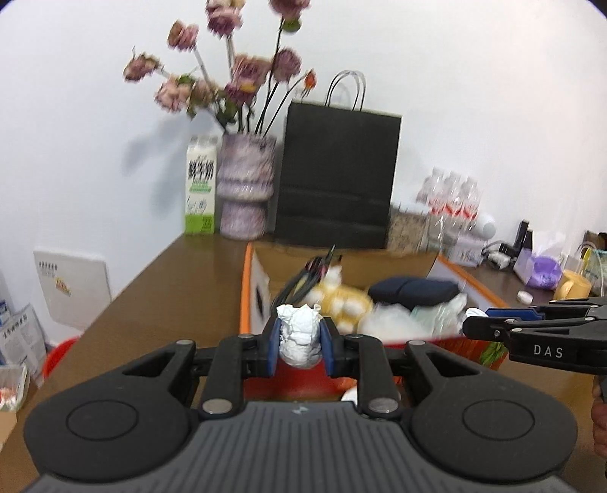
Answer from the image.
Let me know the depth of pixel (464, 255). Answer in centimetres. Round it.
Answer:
65 centimetres
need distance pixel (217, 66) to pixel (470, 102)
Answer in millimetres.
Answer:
715 millimetres
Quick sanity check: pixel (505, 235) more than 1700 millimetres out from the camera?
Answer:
No
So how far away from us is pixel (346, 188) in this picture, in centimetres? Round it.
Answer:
61 centimetres
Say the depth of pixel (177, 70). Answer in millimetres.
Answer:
595 millimetres
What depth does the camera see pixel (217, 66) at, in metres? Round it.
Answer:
0.60 metres
